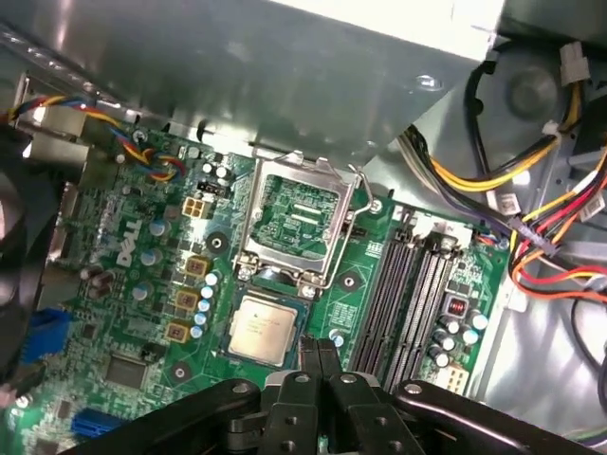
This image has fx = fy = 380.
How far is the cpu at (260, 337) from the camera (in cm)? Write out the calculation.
True span ≈ 3.5 cm
Edges: (253, 360), (273, 299)
Span in the image = √((273 - 253)² + (360 - 299)²) = 64 px
Distance = focal length × true span / span in the image = 380 × 3.5 / 64 = 20.8 cm
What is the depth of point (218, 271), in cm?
20.6
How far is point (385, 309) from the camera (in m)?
0.200
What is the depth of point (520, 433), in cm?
8.6
